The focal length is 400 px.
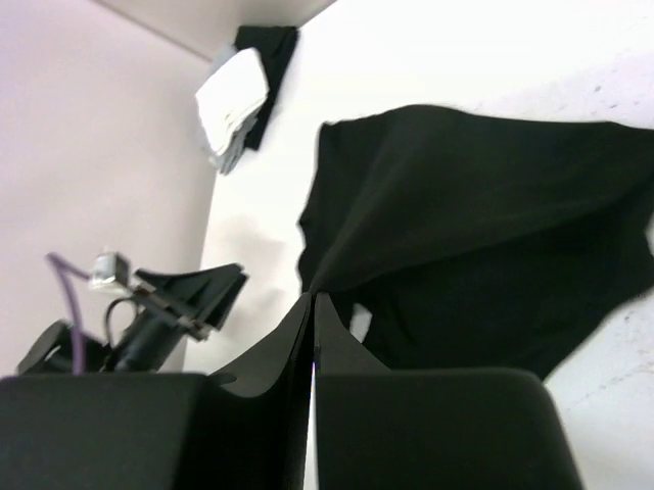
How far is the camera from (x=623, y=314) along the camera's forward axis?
10.52 inches

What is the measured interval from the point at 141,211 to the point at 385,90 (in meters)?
0.556

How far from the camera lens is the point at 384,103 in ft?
1.587

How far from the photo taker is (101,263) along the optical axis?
0.481 meters

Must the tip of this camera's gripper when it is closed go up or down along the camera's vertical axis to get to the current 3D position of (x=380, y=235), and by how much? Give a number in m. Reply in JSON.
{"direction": "up", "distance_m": 0.031}

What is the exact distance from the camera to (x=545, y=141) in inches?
12.57

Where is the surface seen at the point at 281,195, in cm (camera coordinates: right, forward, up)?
(-7.3, 62.3, 8.2)

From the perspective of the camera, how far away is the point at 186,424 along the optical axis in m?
0.031

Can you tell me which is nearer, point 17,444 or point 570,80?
point 17,444

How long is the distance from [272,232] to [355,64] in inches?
10.58

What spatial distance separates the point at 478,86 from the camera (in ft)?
1.269

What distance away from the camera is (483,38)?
393mm

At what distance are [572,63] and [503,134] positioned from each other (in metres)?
0.073

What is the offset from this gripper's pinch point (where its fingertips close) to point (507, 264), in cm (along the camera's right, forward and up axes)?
(14.5, 16.5, 0.6)

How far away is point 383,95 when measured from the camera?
0.488 metres

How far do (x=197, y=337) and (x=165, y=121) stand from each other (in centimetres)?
55.0

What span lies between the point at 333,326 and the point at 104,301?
30.48 inches

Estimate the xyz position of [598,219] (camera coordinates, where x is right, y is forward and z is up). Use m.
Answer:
(0.189, 0.278, 0.020)

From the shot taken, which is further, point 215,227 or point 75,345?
point 215,227

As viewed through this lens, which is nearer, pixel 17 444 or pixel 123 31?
pixel 17 444

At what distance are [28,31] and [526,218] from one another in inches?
33.06

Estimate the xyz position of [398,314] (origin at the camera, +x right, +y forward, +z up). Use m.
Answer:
(0.066, 0.382, -0.063)

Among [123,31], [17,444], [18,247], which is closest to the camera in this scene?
[17,444]

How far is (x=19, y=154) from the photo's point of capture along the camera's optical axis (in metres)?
0.668

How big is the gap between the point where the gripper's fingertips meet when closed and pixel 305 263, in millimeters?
388

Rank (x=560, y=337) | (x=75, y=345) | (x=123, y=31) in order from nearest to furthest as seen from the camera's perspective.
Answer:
(x=560, y=337) < (x=75, y=345) < (x=123, y=31)

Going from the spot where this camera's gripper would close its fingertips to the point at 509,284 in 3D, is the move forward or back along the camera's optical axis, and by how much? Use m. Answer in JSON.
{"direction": "forward", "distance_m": 0.162}
